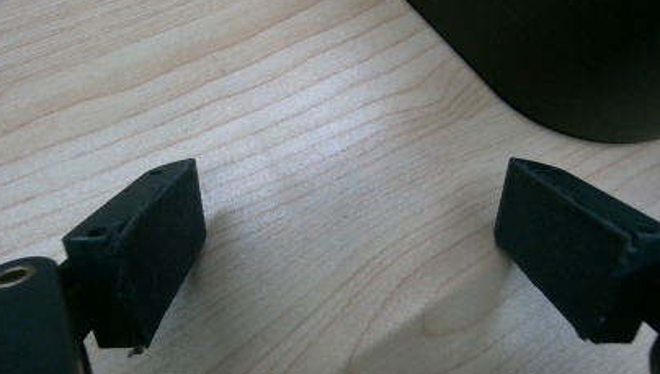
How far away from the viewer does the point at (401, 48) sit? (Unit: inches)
roughly 5.0 inches

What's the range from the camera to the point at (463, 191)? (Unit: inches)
roughly 4.1 inches

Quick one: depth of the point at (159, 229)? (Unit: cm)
roughly 7.0 centimeters

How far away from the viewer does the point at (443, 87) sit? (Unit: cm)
roughly 12.0 centimeters

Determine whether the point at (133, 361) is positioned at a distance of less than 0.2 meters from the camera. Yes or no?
yes

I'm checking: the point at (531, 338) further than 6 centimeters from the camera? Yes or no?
yes

